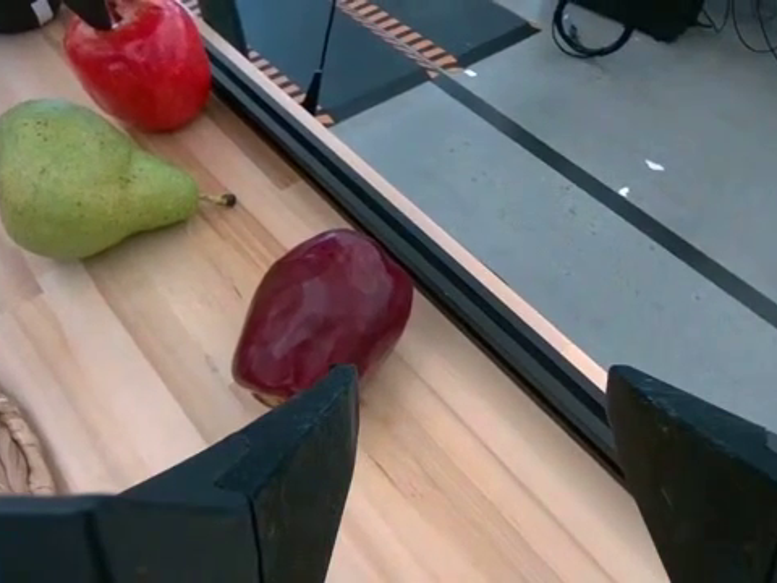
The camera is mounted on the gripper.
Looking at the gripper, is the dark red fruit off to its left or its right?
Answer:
Should be left.
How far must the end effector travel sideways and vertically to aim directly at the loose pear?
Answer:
Just 18.8 cm to the left and 1.6 cm up.
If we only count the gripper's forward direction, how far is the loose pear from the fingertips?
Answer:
16.0 cm more.
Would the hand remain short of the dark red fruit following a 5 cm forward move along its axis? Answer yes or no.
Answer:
Yes.
